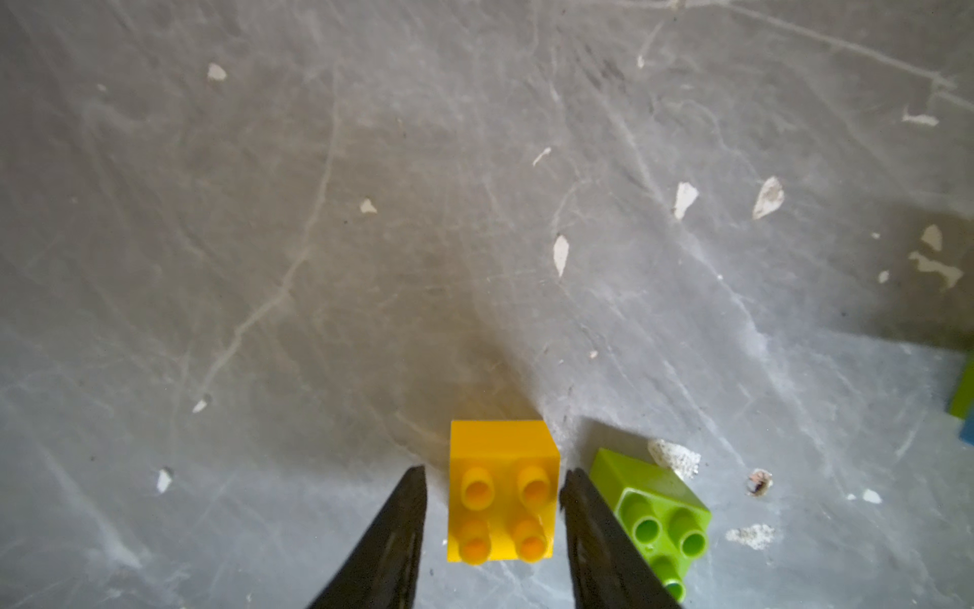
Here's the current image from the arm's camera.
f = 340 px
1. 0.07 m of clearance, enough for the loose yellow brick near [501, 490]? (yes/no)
yes
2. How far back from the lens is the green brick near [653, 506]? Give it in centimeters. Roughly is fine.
10 cm
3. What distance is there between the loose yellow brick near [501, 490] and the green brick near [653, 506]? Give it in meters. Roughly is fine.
0.05 m
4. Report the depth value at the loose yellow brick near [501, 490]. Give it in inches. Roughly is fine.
4 in
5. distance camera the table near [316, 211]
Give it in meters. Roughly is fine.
0.10 m
